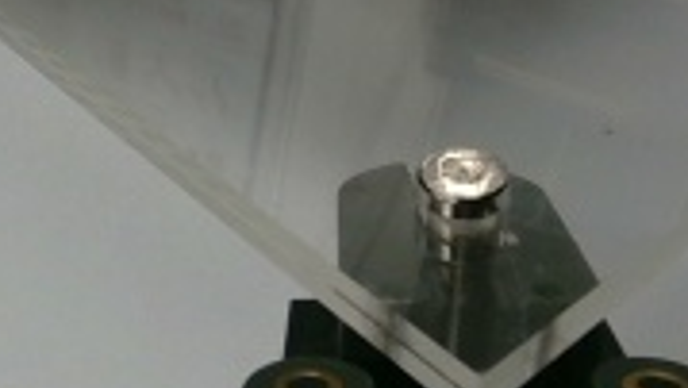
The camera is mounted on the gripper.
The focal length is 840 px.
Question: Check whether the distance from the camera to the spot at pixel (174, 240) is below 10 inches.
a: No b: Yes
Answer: b: Yes

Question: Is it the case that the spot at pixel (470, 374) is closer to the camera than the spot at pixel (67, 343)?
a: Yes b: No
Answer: a: Yes

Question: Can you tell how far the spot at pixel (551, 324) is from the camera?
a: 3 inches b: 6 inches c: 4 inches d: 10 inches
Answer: a: 3 inches

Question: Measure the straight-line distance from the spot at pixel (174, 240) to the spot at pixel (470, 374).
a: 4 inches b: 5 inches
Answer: b: 5 inches

